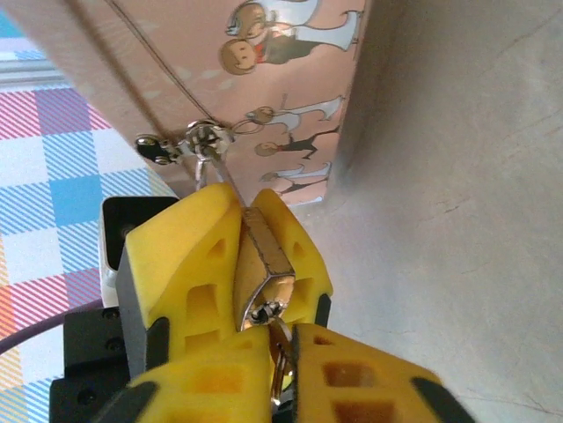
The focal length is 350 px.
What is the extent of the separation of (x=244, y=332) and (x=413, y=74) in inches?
5.48

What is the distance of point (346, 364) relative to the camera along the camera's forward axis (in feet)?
0.231

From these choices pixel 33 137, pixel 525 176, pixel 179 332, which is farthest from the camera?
pixel 33 137

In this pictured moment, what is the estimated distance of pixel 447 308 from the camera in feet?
0.540

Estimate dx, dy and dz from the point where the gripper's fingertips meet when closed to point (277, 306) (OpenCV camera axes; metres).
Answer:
(-0.001, -0.010, 0.000)

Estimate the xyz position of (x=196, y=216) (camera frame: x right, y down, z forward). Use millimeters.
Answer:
(-22, 1, 93)

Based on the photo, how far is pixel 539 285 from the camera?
0.119 metres

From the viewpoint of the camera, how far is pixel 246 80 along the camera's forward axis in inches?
4.20

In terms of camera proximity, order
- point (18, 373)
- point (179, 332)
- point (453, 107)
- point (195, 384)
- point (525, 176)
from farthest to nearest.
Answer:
point (18, 373) → point (453, 107) → point (525, 176) → point (179, 332) → point (195, 384)

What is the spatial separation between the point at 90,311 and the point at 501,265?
16.4cm

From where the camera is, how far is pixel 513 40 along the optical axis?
0.112 metres

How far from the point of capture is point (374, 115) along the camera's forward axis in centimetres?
19.4

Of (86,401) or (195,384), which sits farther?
(86,401)

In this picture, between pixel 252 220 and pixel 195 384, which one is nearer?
pixel 195 384

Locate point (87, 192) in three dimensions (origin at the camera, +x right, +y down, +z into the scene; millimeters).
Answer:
(-362, -38, 655)

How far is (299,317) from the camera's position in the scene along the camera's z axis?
0.354ft

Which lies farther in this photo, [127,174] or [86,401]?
[127,174]

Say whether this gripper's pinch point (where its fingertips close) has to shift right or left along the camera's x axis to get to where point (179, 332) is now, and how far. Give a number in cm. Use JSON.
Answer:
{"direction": "left", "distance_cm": 2.6}

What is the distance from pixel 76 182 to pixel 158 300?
67.3 cm

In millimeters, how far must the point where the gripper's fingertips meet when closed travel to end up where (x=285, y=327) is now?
5

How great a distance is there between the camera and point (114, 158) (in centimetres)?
67.5

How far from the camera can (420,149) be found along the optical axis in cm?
16.3

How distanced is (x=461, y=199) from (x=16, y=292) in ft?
2.374

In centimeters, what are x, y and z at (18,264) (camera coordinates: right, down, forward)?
(-46.2, 9.3, 61.1)

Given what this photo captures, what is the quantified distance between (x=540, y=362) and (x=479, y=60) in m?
0.111

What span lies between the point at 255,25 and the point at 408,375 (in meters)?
0.089

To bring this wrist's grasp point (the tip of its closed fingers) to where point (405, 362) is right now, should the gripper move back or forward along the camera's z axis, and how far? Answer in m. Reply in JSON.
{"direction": "back", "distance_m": 0.024}
